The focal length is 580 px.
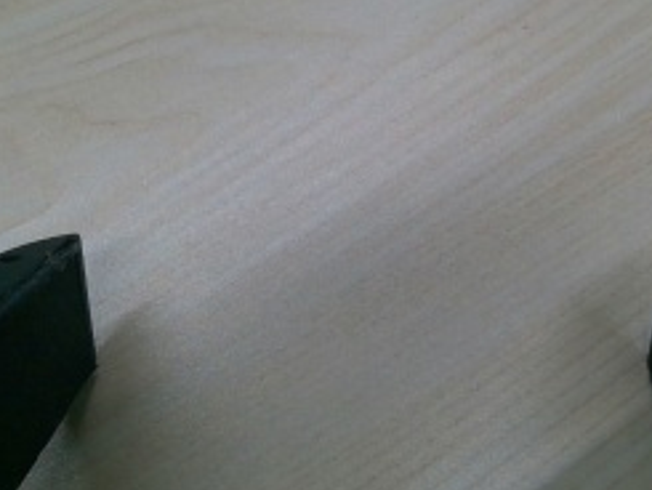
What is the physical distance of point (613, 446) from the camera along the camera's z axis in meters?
0.093

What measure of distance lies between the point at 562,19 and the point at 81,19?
0.364ft

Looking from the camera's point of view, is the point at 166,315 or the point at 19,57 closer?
the point at 166,315

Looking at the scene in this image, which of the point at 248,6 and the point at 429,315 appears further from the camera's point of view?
the point at 248,6

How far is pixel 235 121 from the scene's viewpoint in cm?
11.9

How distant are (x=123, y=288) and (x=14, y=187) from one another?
3.2 cm

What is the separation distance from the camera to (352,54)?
126mm

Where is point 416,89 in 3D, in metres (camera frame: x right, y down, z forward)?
(0.019, -0.033, 0.123)

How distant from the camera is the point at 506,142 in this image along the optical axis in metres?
0.117

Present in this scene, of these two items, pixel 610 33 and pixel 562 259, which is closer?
pixel 562 259

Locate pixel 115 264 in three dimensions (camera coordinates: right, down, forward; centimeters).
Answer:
(-3.9, 0.4, 10.6)

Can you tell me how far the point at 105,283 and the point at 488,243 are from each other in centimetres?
7.1

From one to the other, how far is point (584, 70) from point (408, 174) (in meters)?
0.048

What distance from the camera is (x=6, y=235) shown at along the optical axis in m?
0.108

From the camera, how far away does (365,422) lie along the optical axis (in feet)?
0.310

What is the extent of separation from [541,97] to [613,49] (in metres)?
0.023

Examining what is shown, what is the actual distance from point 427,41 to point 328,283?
0.203 ft

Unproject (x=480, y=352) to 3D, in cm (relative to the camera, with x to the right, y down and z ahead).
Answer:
(2.6, 1.8, 9.9)

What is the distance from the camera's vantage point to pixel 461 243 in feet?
0.354

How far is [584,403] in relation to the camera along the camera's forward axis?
96 mm

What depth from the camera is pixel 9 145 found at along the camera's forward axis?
116 mm
